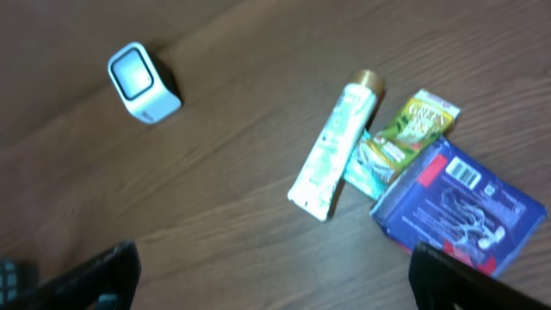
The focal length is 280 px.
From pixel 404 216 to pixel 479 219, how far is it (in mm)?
73

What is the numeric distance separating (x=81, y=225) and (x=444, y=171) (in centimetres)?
66.9

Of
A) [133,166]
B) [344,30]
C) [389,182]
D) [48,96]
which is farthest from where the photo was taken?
[48,96]

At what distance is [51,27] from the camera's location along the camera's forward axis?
0.498 metres

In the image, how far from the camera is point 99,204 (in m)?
0.580

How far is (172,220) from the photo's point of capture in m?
0.504

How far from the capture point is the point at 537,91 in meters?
0.343

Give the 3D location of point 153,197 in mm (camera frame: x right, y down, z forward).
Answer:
(-227, 84, 531)

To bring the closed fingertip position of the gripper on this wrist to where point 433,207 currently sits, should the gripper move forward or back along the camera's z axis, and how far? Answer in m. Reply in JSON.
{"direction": "forward", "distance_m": 0.198}

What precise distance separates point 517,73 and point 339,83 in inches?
8.93

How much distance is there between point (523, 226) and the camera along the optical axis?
0.277 metres

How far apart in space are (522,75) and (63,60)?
0.782m

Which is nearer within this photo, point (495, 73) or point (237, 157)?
point (495, 73)

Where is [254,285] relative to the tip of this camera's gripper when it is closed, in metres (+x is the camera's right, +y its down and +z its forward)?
(-0.028, 0.165, 0.329)

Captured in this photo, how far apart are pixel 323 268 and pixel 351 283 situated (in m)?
0.042

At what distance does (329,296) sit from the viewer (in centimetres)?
38.2

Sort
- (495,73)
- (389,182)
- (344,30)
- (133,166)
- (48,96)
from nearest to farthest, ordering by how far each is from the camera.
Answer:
(389,182) < (495,73) < (344,30) < (133,166) < (48,96)

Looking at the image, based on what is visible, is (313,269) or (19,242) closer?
(313,269)

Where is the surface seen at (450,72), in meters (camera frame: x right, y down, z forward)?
(0.248, -0.113, 0.386)

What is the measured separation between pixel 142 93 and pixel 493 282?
550 millimetres

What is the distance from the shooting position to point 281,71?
488mm

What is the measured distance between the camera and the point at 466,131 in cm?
36.3

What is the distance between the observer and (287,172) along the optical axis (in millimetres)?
444

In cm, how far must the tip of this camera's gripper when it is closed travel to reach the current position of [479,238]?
28.4

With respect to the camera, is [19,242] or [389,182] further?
[19,242]

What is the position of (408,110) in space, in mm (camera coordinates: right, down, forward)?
(171, -54, 352)

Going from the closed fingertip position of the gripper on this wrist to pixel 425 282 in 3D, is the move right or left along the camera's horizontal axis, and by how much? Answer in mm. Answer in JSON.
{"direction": "right", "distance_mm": 47}
